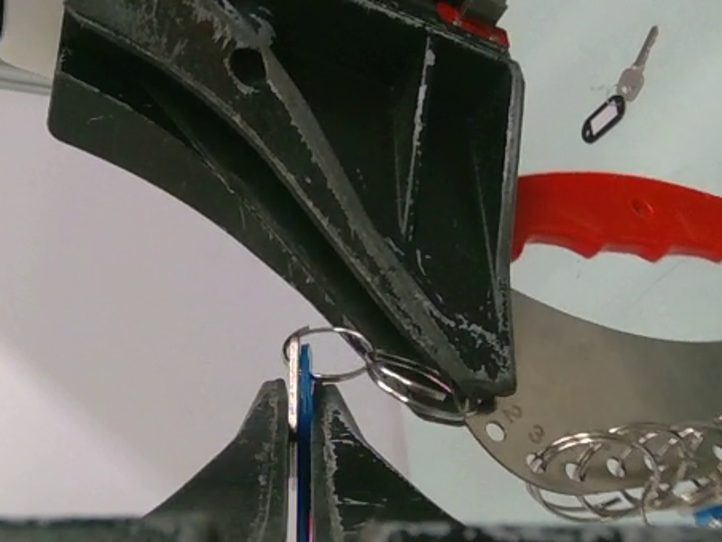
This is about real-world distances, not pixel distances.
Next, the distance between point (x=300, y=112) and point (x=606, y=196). 83 mm
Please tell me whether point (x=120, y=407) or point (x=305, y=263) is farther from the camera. point (x=120, y=407)
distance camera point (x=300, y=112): 141 mm
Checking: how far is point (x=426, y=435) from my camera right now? 779 mm
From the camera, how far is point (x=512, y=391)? 136 mm
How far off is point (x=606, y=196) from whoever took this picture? 177 mm
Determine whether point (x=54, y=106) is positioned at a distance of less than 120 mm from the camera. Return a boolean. false
